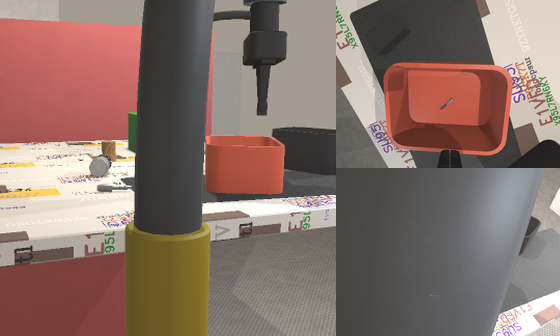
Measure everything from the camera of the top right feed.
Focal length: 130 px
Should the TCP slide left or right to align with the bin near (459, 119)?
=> Right.
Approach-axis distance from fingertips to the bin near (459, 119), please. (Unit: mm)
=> 112 mm.
